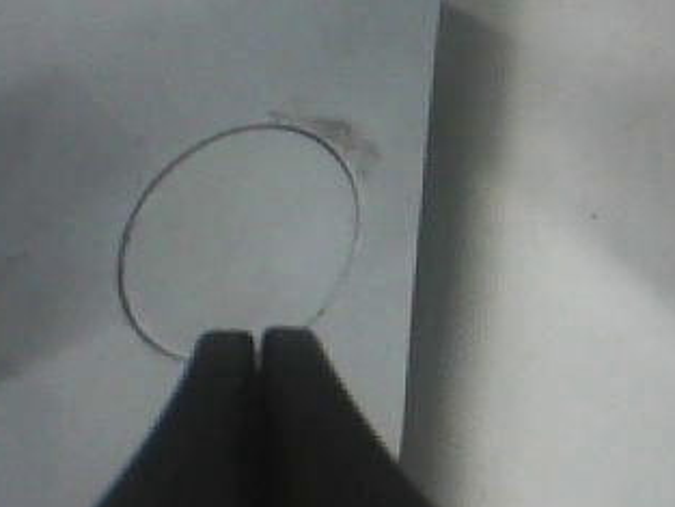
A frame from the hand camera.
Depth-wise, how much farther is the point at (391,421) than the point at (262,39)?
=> 4.2 centimetres
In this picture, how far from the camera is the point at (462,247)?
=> 18.1 centimetres
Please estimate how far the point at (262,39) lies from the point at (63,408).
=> 5.5 centimetres
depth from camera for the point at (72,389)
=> 14.1 centimetres
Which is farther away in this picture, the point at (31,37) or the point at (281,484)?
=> the point at (31,37)
